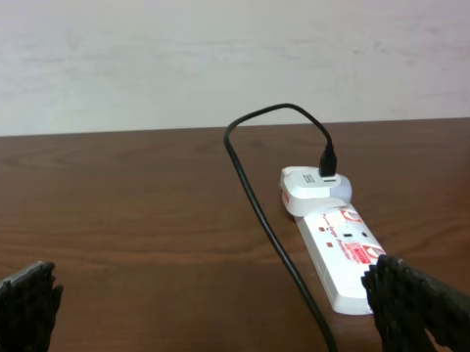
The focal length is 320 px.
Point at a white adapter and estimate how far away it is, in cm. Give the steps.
Pixel: (345, 248)
Edges: (308, 250), (364, 224)
Size in pixels = √((364 - 308)² + (250 - 224)²) = 62 px
Actual size ≈ 6.2 cm
Depth = focal length · actual size / size in pixels = 320 · 6.2 / 62 = 32.0 cm
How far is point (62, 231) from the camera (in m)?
0.369
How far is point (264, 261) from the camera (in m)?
0.315
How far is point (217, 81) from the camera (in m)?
0.577
